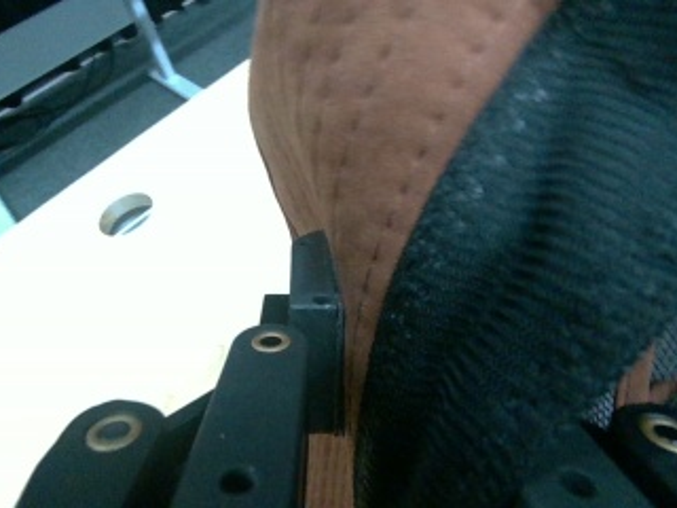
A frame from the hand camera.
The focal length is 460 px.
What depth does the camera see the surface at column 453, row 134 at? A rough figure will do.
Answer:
8cm.
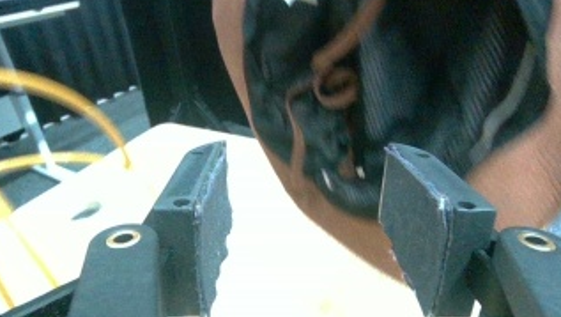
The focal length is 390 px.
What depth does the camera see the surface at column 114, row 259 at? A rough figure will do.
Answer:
6cm.
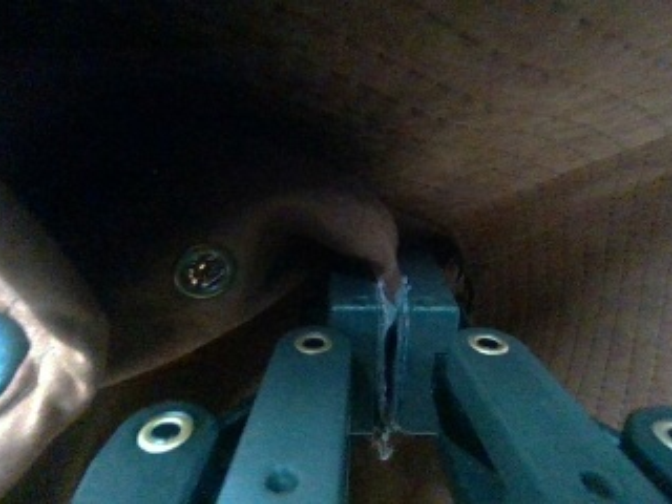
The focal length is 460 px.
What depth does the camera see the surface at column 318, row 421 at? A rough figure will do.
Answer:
6cm.
